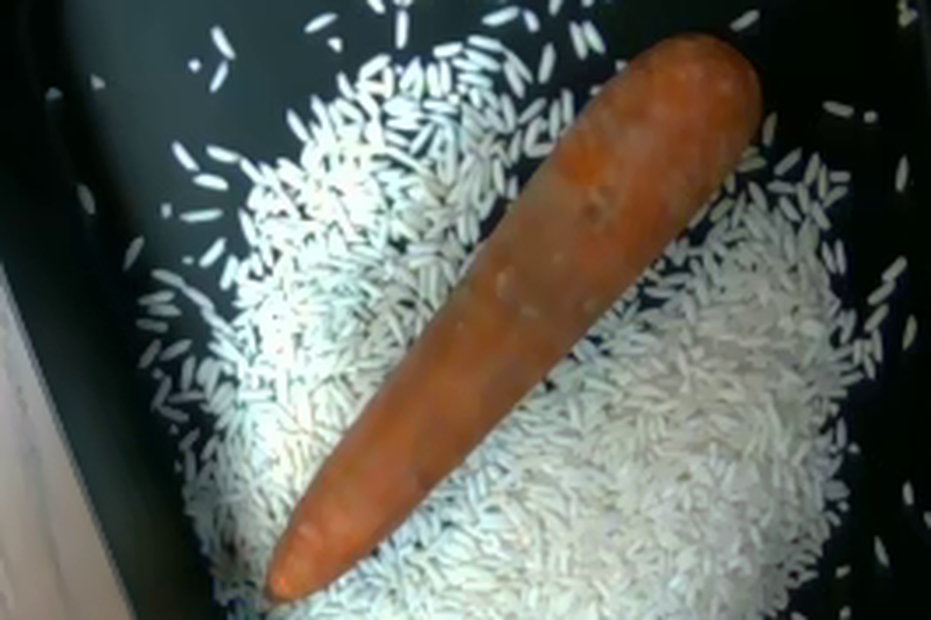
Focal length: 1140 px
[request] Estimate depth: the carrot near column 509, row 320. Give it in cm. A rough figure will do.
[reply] 20 centimetres
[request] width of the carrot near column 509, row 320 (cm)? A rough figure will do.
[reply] 2 centimetres
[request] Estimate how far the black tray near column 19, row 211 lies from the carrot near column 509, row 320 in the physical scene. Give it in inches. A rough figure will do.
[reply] 3 inches
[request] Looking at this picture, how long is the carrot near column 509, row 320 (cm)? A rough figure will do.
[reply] 13 centimetres
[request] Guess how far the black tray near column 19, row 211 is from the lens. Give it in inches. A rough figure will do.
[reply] 8 inches
